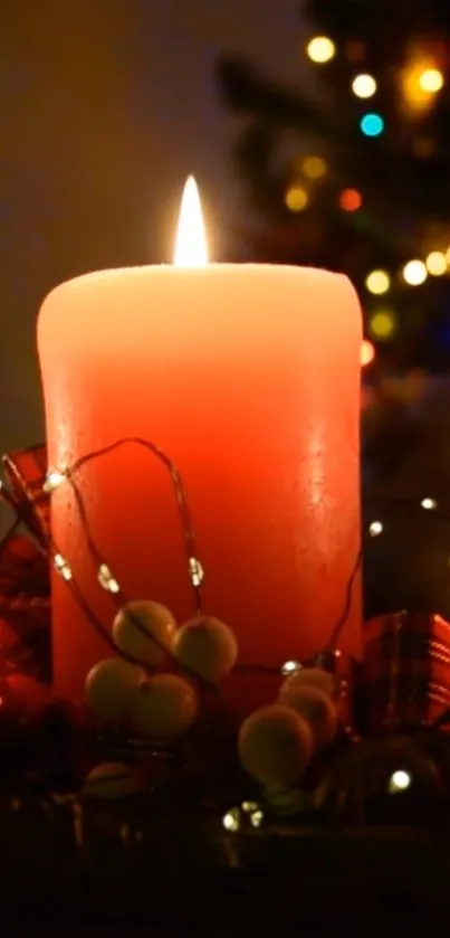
> Between the two, the candle at <221, 439> and the candle flame, which is the larger?
The candle
> The candle flame — depth?
0.49 m
> Is the candle at <221, 439>'s width under 0.2 m? Yes or no?
Yes
> dist the candle flame at <191, 229> to the candle at <221, 439>?
0.07 m
